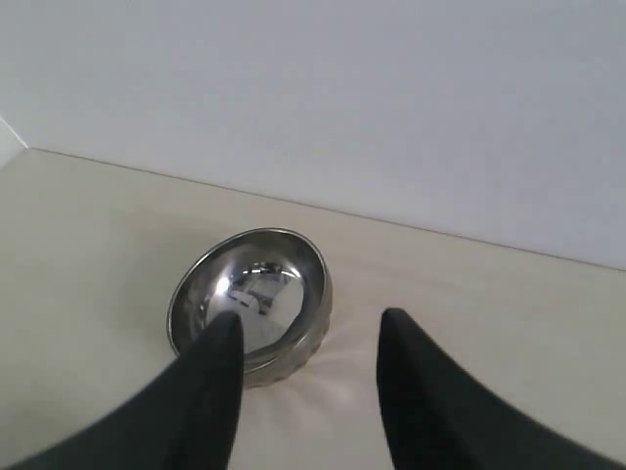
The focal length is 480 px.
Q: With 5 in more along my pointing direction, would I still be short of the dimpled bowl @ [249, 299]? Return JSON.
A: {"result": true}
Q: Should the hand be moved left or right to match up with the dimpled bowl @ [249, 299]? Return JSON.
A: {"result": "left"}
